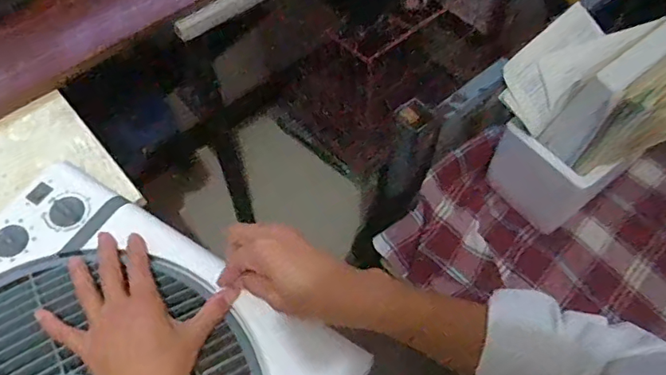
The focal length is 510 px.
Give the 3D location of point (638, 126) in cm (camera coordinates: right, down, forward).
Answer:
(36.7, -7.3, 59.8)

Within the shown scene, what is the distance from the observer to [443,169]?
82.0cm

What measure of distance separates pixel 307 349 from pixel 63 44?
1.778 ft

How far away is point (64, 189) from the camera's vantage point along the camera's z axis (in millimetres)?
536

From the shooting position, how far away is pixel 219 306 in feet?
1.561

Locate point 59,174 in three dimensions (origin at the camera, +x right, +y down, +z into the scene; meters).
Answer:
(-0.286, -0.013, 0.549)

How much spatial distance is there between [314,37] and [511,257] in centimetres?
64.2

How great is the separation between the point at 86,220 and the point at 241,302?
0.587ft

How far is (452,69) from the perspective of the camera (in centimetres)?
151.8

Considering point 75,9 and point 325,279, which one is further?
point 75,9

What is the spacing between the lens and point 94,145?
0.629m

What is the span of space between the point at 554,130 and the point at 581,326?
14.89 inches

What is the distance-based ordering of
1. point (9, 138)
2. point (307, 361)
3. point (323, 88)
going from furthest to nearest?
point (323, 88), point (9, 138), point (307, 361)

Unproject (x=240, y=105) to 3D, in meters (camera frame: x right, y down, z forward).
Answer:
(-0.227, -0.204, 1.280)

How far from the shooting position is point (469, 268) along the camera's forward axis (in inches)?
29.98

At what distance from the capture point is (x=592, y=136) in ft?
2.195

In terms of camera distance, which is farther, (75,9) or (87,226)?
(75,9)

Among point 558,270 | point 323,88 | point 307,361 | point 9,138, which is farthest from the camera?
point 323,88

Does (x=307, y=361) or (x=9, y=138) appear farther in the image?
(x=9, y=138)

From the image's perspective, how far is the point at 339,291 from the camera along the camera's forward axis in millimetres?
437

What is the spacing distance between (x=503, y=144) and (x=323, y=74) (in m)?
0.497

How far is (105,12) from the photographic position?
74.1 cm

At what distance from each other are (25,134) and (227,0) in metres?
0.330
